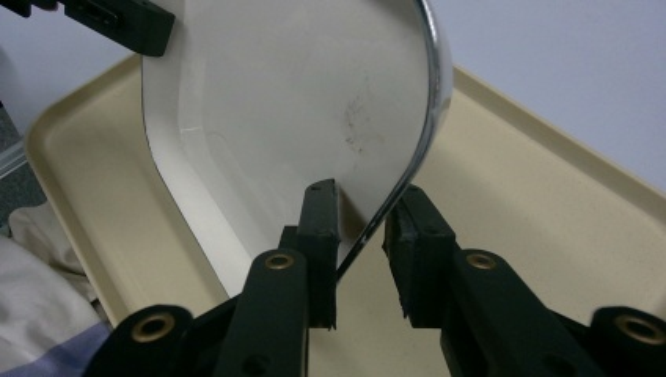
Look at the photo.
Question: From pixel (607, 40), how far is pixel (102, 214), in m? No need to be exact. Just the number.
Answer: 0.38

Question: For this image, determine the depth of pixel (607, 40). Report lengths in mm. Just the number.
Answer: 247

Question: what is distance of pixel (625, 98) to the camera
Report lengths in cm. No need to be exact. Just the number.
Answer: 22

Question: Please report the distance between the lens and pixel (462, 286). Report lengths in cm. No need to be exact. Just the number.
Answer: 7

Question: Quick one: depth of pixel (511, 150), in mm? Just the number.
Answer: 214

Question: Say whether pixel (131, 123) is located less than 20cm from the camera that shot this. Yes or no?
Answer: No.

